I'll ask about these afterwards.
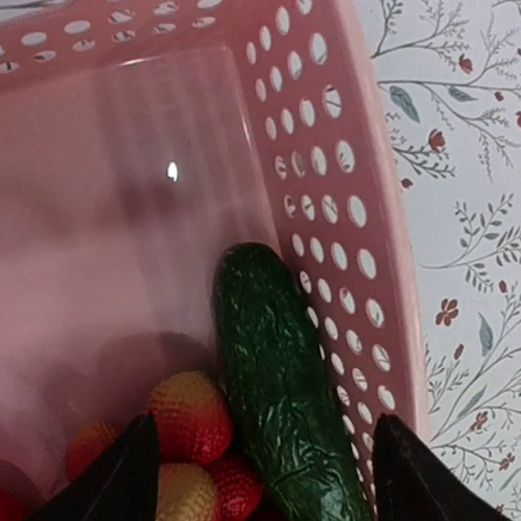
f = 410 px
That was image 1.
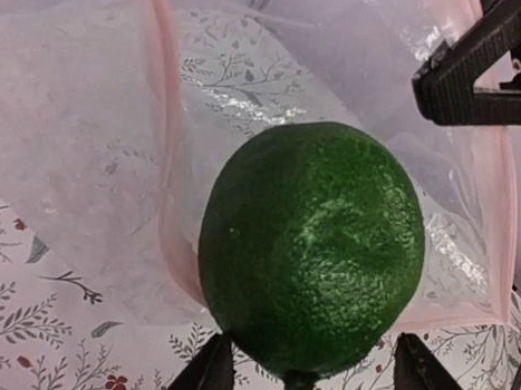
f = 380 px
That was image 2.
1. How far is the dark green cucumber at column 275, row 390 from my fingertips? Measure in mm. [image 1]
~44 mm
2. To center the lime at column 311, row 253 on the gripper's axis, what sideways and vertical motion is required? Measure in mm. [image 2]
left 1 mm, then up 33 mm
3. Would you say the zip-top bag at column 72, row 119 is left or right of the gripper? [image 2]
left
